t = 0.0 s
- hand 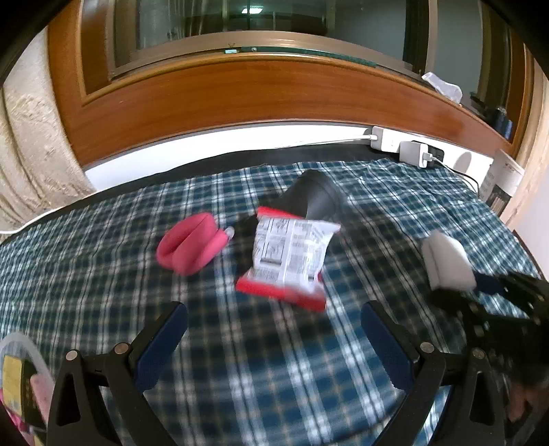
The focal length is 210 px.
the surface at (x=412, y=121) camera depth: 0.301 m.
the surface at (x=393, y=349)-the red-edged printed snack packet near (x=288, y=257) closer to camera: The surface at (x=393, y=349).
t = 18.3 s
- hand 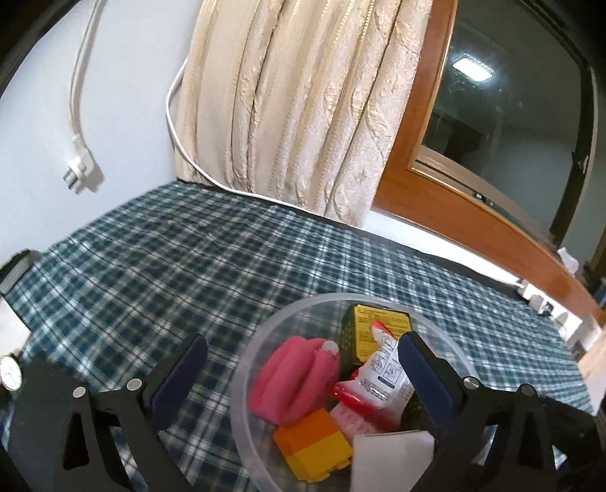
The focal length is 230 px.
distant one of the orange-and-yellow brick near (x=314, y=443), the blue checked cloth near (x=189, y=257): The blue checked cloth.
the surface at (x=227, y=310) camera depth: 0.203 m.
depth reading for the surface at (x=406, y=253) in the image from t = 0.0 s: 0.175 m.
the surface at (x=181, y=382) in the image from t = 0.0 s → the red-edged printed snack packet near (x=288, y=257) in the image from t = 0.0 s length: 0.107 m.
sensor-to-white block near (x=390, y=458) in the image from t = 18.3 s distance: 0.080 m.
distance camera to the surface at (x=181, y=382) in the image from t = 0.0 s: 0.101 m.
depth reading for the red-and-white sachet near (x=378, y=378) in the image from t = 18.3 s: 0.128 m.
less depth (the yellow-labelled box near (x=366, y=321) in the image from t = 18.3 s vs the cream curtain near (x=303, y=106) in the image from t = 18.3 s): The yellow-labelled box.
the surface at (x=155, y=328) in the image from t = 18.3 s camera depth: 0.160 m.
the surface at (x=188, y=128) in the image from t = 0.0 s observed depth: 0.242 m.
